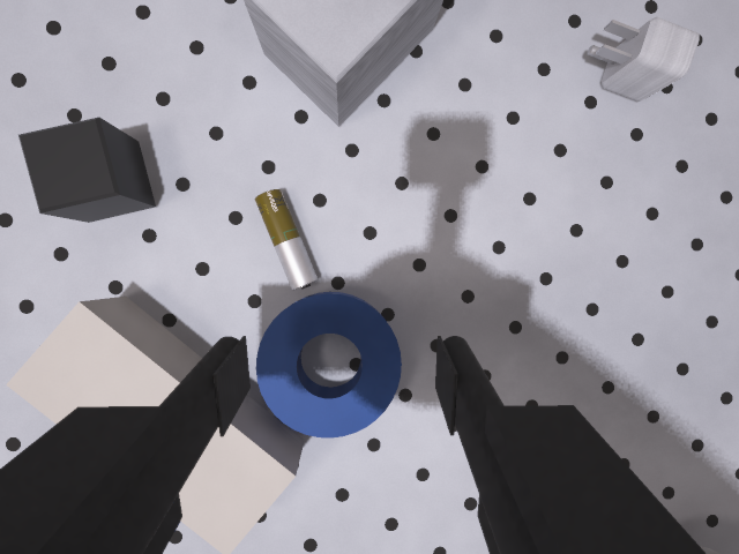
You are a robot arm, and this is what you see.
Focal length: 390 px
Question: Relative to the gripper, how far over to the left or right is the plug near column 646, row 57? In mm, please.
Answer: 141 to the right

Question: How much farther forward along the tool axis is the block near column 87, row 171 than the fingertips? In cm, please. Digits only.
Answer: 3.7

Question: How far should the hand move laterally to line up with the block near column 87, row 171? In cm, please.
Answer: 11.0 to the left

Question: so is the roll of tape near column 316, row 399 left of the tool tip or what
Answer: yes

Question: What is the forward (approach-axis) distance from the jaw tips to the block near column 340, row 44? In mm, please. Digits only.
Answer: 39

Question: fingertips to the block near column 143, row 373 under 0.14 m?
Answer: yes

